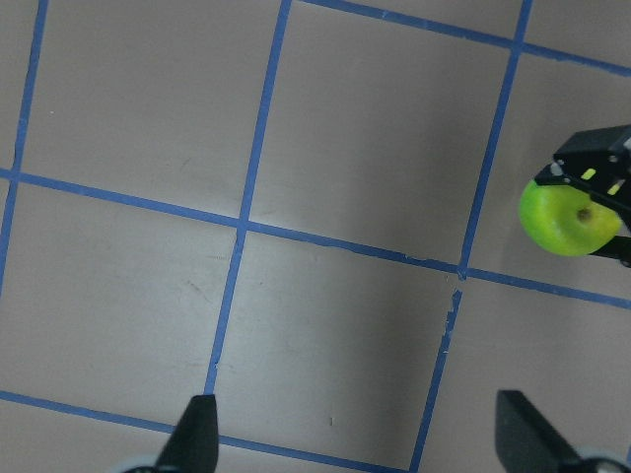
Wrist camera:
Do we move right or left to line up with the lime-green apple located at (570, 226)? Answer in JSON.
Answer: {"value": "right"}
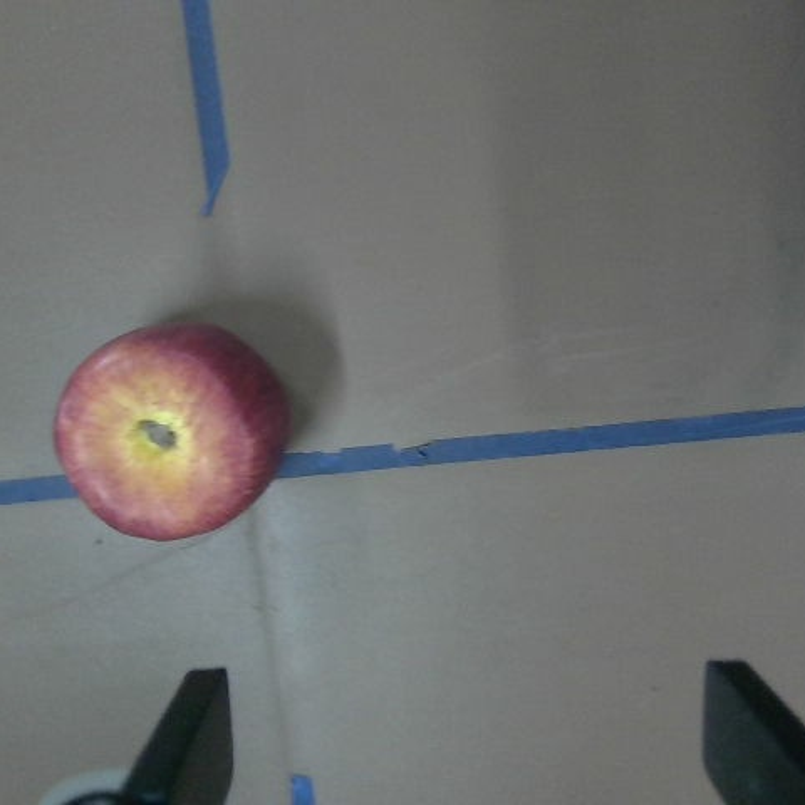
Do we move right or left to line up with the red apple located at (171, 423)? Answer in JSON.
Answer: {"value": "left"}
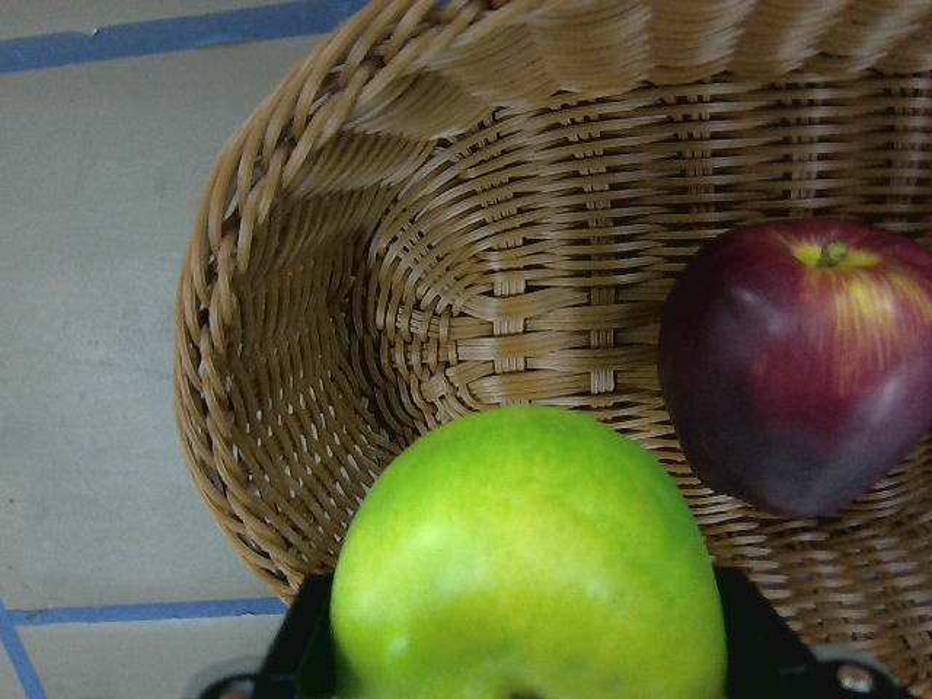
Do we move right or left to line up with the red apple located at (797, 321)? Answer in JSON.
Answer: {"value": "right"}
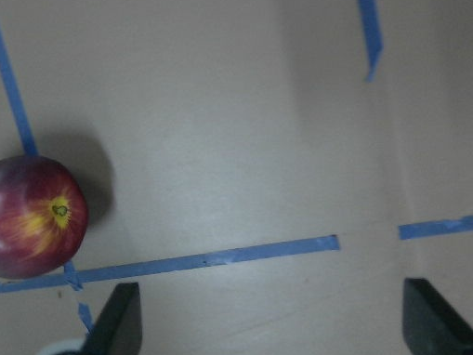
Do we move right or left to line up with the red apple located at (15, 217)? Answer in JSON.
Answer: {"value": "left"}
